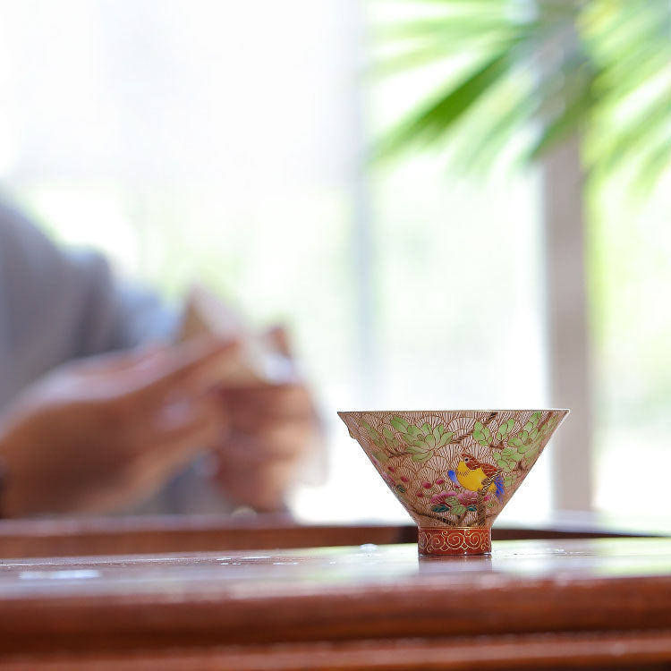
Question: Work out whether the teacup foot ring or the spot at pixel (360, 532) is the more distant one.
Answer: the spot at pixel (360, 532)

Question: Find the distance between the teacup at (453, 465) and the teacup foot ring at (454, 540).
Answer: about 26 mm

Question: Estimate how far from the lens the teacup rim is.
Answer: about 496 mm

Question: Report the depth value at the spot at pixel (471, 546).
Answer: about 509 mm

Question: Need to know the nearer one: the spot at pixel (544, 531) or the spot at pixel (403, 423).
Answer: the spot at pixel (403, 423)

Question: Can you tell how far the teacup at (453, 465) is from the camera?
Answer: about 507 mm

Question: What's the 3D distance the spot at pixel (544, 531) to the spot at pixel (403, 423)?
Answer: about 208 mm

